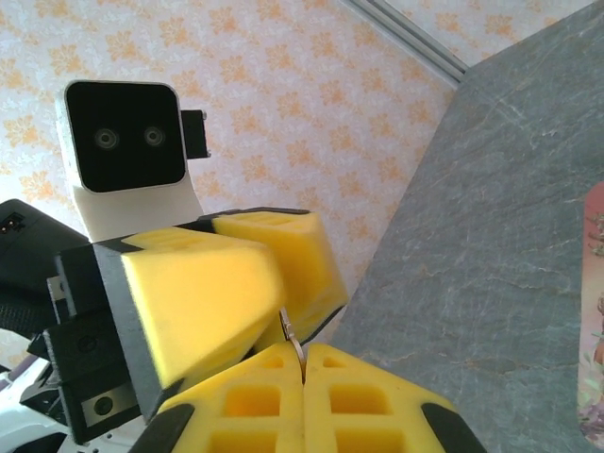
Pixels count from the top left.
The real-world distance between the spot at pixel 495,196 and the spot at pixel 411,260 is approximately 16.4 cm.
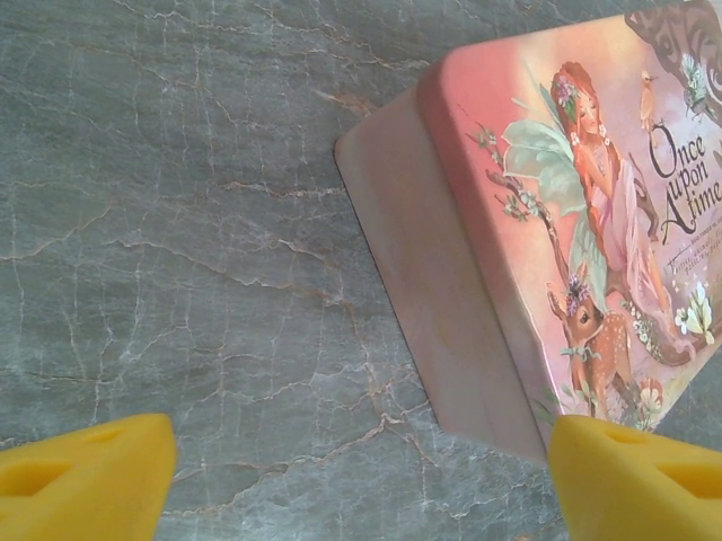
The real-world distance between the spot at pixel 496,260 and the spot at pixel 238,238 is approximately 10.8 cm.
